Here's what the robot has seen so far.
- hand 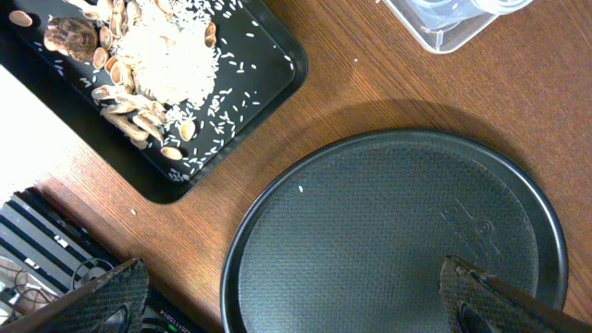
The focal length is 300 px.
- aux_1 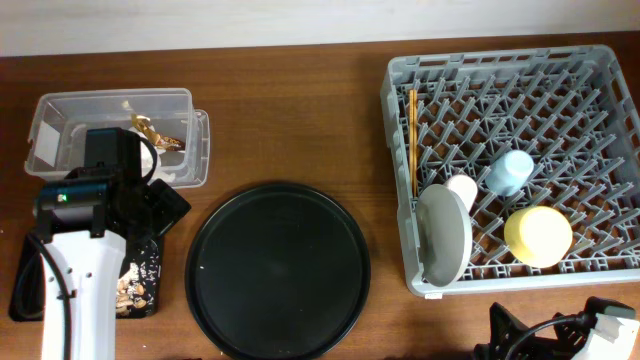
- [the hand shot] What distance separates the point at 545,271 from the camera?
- 32.9cm.
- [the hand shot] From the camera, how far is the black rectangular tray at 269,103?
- 29.0cm.
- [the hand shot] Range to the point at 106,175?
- 30.4cm.
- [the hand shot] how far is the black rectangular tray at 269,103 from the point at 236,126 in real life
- 4.0cm.
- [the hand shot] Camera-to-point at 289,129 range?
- 29.8cm.
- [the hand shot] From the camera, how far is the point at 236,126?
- 29.4cm.
